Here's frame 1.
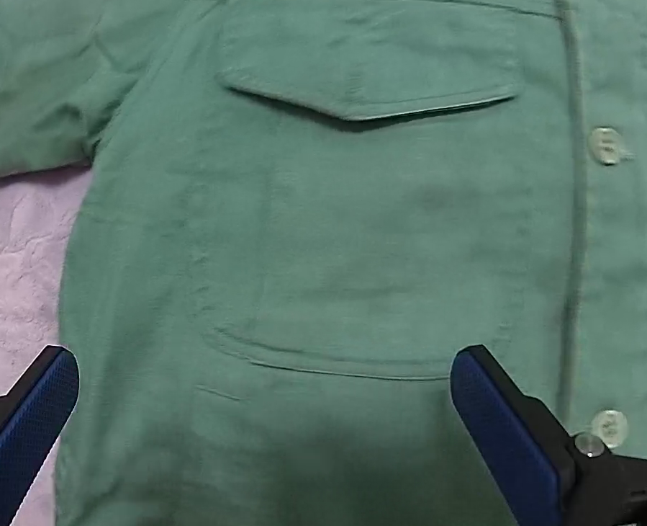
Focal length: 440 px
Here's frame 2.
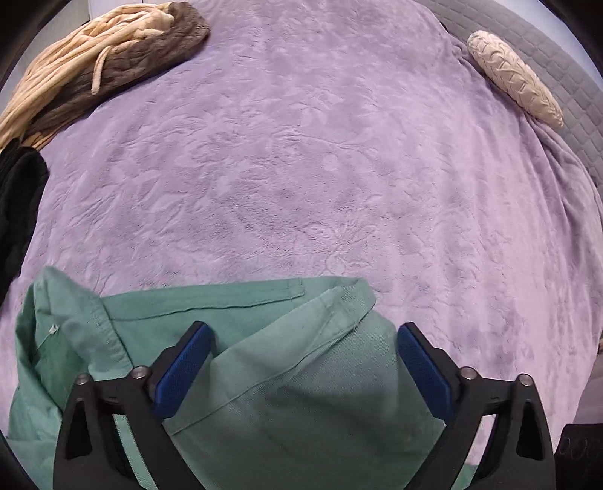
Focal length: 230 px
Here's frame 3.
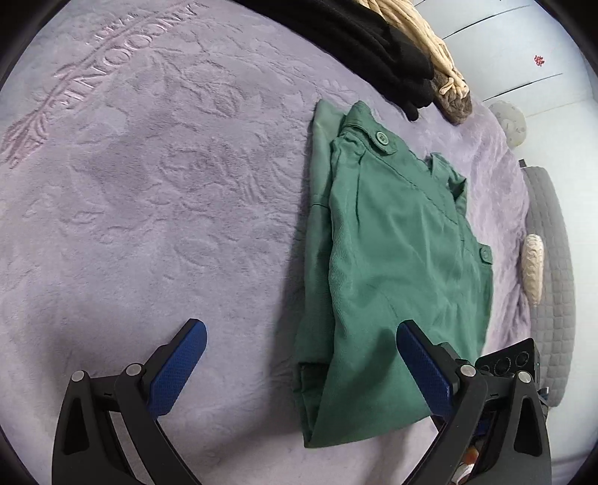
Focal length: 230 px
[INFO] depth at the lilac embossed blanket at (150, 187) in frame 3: 10.9 cm
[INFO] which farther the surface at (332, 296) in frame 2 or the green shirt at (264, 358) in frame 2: The surface at (332, 296) in frame 2
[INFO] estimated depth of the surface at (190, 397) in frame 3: 10.3 cm
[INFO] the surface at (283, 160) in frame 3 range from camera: 16.0 cm
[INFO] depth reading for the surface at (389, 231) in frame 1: 15.3 cm
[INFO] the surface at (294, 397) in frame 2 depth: 10.8 cm
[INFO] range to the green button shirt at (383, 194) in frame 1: 15.4 cm
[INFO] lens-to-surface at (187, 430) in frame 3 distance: 9.5 cm
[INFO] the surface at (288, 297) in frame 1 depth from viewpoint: 16.0 cm
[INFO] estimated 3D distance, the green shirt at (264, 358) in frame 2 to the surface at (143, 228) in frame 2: 14.2 cm
